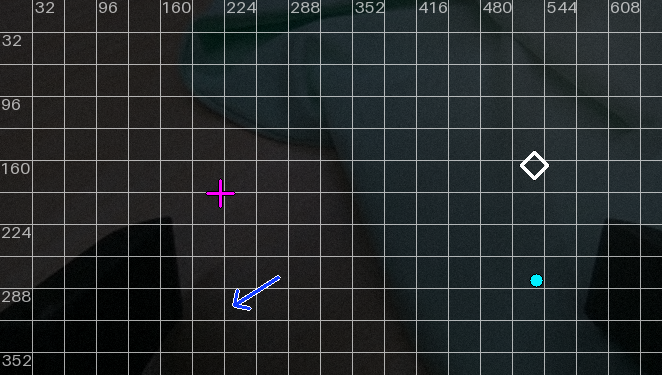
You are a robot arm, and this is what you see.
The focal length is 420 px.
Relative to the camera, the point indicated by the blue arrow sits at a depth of 9.8 centimetres.
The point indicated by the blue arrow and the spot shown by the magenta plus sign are 3.0 centimetres apart.
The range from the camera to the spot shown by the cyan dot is 9.6 centimetres.
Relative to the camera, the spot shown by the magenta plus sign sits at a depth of 11.2 centimetres.
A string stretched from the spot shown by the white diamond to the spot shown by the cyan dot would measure 3.2 centimetres.
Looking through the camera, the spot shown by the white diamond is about 11.1 centimetres away.
